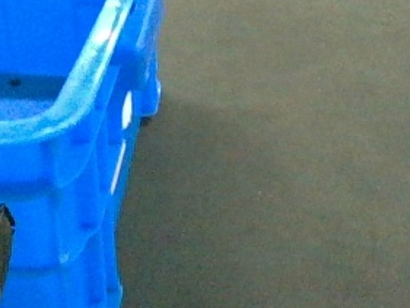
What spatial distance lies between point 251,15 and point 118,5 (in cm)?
46.3

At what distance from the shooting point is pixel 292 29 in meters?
0.708

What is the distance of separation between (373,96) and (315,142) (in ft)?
0.357

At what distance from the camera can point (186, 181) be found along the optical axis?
452 mm

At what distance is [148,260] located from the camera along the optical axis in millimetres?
384

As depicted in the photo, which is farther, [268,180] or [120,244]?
[268,180]

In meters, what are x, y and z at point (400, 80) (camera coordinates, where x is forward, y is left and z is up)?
(0.608, -0.202, 0.076)

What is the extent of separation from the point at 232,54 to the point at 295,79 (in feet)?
0.276

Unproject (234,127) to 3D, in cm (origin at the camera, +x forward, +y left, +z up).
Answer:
(51.7, -2.5, 2.4)

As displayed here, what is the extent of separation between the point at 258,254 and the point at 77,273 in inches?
5.82

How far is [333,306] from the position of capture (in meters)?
0.361

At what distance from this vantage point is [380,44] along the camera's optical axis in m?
0.683

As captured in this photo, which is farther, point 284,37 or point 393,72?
point 284,37

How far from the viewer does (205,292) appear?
36.5cm

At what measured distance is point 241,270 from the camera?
381 mm

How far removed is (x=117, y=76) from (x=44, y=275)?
10.5 centimetres

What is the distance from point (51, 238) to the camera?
24.4cm

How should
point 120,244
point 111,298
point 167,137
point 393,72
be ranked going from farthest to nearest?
1. point 393,72
2. point 167,137
3. point 120,244
4. point 111,298

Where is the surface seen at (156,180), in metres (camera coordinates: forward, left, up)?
(0.452, 0.037, -0.020)

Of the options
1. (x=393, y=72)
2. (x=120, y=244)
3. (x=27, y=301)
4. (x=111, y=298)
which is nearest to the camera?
(x=27, y=301)

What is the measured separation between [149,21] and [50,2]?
0.165 m

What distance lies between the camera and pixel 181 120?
1.717ft
